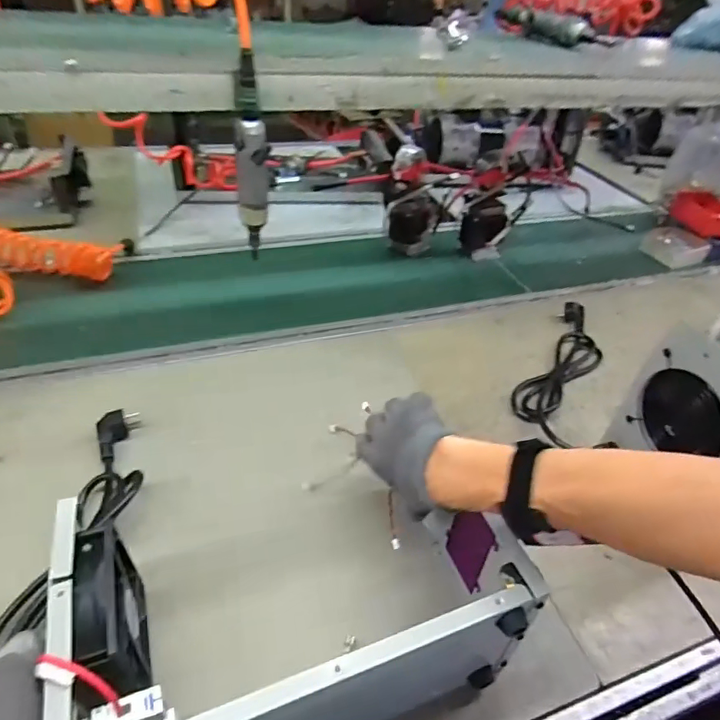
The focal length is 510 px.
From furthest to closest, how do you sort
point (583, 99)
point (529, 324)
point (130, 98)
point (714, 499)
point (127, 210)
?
point (127, 210) > point (529, 324) > point (583, 99) > point (130, 98) > point (714, 499)

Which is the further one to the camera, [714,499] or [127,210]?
[127,210]

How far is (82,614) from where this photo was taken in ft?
1.262

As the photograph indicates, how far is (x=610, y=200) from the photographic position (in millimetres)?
1591

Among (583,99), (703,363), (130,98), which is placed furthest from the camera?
(583,99)

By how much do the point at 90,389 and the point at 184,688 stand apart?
1.436 ft

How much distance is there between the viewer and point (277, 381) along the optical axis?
0.801 metres

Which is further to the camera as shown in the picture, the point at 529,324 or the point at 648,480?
the point at 529,324

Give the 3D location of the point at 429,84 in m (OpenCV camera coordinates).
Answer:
(0.096, -0.377, 0.717)

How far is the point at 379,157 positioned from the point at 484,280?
576 mm

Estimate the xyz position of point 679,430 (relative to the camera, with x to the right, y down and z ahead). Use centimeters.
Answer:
(35.6, 7.9, 54.8)

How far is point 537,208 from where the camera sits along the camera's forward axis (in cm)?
145.4

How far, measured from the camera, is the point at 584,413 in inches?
29.48

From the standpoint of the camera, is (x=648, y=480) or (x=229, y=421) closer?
(x=648, y=480)

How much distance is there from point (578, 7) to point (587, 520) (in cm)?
116.8

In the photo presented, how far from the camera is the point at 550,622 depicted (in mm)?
509

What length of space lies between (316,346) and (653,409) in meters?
0.520

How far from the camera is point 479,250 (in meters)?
1.144

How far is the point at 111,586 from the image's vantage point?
0.396 meters

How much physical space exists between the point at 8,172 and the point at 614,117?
6.276 ft

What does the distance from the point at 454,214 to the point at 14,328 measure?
860 millimetres

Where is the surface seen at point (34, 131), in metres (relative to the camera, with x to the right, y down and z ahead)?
(-1.448, -1.013, 2.409)

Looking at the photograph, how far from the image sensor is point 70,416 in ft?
2.343
